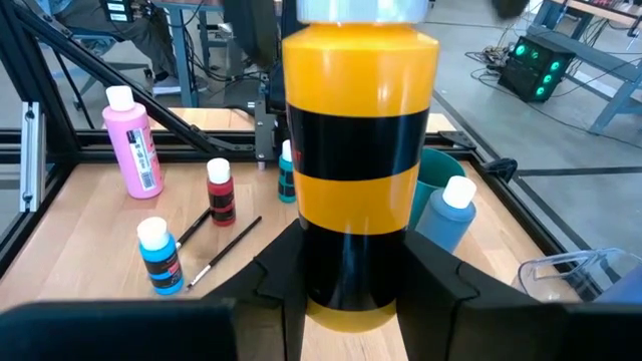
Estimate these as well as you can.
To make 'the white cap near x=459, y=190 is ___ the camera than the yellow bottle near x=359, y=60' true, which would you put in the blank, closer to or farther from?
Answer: farther from
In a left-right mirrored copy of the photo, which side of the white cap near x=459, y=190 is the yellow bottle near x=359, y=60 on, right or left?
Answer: right
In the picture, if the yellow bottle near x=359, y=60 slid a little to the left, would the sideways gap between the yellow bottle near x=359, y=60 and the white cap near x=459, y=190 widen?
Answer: yes
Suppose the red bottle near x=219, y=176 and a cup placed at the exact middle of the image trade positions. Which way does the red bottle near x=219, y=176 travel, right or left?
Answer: right
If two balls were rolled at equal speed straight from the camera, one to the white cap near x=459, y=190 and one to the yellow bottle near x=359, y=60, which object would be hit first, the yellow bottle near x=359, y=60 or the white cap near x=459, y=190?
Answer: the yellow bottle
